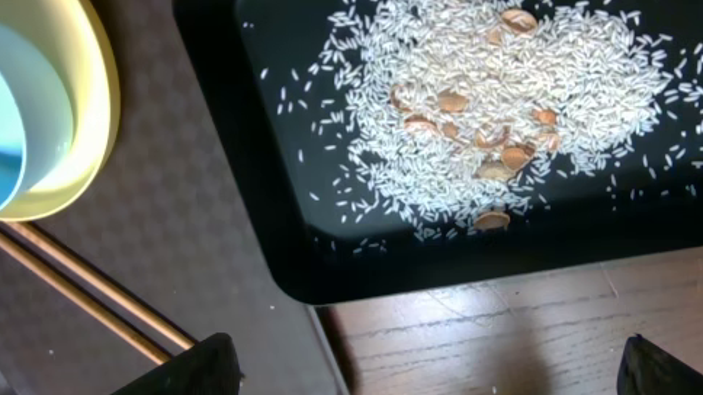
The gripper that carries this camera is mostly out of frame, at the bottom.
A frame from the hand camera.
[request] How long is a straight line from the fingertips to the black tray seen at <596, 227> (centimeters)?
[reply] 19.7
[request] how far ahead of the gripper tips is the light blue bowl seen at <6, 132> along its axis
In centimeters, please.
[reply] 21.4
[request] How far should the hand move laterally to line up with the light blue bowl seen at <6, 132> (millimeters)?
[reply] left: 265
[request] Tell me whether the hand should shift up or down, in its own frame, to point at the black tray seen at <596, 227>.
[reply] down
